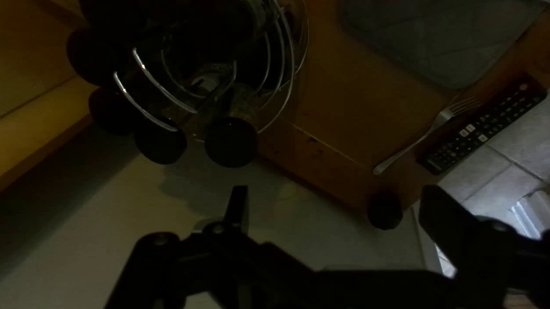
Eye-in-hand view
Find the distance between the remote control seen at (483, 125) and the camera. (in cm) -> ~42.9 cm.
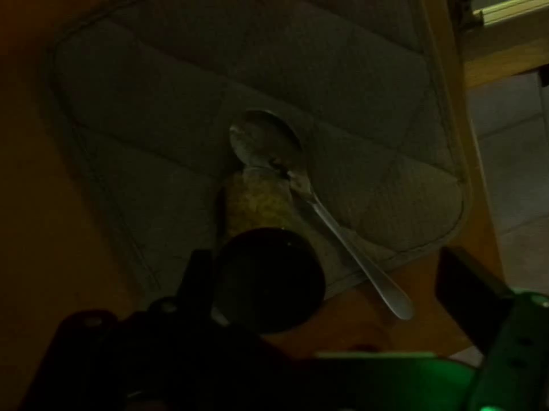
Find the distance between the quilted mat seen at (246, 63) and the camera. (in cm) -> ~22.6 cm.
